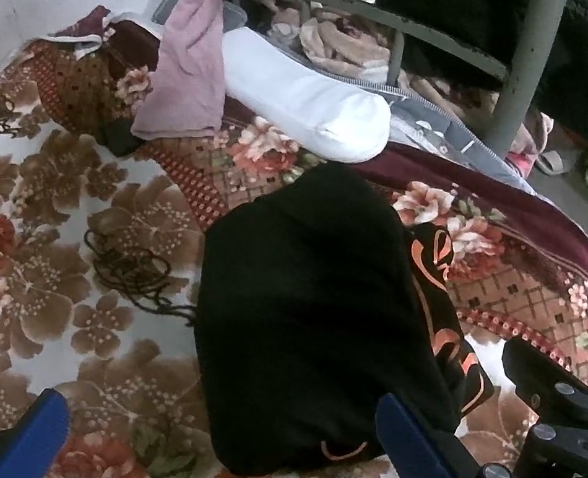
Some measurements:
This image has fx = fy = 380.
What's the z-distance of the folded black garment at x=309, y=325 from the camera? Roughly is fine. 326 millimeters
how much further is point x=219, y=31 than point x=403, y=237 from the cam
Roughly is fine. 274 millimeters
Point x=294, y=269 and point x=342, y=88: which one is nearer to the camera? Point x=294, y=269
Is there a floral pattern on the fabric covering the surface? Yes, the fabric covering the surface has a floral pattern.
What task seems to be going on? Folding clothes
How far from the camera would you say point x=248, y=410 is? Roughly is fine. 293 millimeters
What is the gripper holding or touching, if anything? The gripper doesn't appear to be holding anything.
